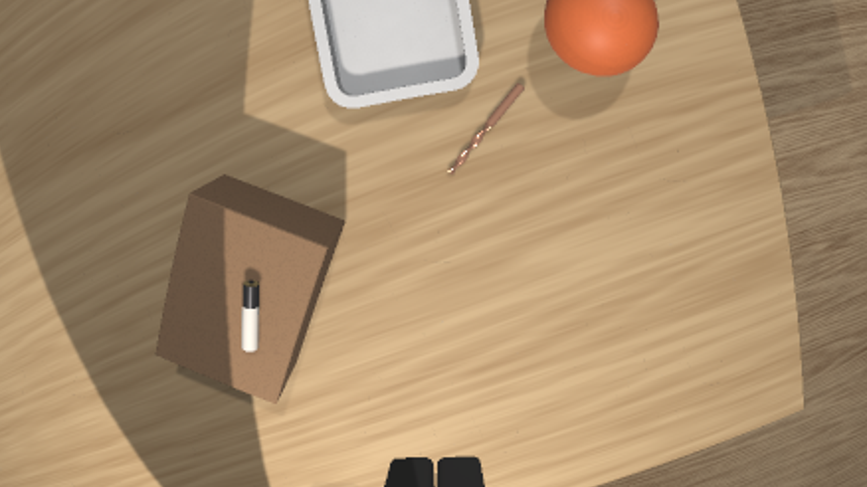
Left of the end effector or right of it, where's the drill bit seen at (x=489, y=125)? -> right
Left of the end effector or right of it, where's the point at (x=367, y=355)? -> left
Left of the end effector or right of it, where's the tray seen at (x=390, y=22)? -> left
Left of the end effector or right of it, where's the ball seen at (x=600, y=20)? -> right
Left of the end effector or right of it, where's the battery seen at (x=250, y=315)? -> left
